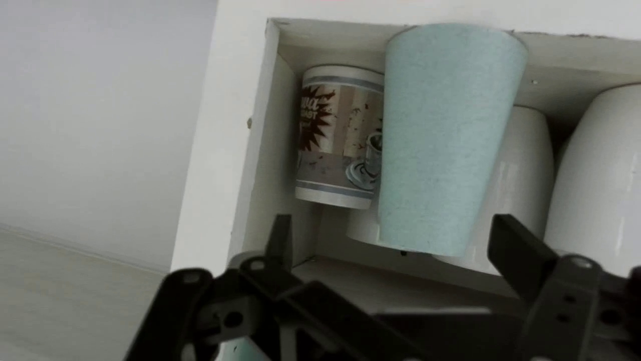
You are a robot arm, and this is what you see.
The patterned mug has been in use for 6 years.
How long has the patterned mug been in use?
6 years
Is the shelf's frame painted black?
No, it's white.
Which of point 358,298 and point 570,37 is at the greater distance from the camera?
Point 358,298
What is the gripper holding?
The gripper doesn't appear to be holding anything.
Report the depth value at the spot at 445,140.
21.4cm
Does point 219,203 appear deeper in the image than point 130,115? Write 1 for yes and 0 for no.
0
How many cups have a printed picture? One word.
One
